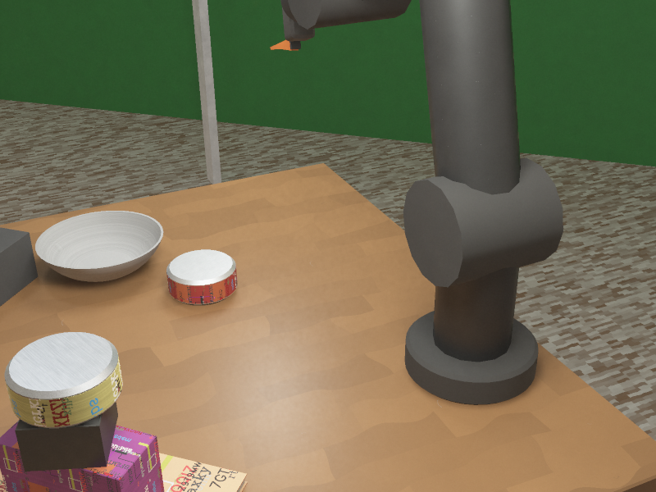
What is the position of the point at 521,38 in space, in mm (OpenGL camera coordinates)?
(835, 895, -3675)

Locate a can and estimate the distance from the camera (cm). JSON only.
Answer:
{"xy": [202, 277], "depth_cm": 101.7}

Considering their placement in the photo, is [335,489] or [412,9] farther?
[412,9]

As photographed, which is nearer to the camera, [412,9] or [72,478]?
[72,478]

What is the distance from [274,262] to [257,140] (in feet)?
9.931

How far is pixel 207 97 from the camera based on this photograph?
3.433m

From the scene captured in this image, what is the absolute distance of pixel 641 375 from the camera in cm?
243.0

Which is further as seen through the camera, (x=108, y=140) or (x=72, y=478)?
(x=108, y=140)

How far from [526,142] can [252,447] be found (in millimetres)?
3293

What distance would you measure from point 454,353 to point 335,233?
0.367 metres

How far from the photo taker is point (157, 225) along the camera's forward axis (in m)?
1.126

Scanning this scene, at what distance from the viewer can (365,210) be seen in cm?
125.3

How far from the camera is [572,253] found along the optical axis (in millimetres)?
3066

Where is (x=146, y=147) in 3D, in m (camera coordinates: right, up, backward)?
(-0.861, 0.468, -4.028)

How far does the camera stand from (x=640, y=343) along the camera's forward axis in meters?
2.568

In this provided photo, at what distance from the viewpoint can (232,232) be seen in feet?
3.922

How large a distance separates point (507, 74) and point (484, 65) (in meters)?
0.028

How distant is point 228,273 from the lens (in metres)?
1.028
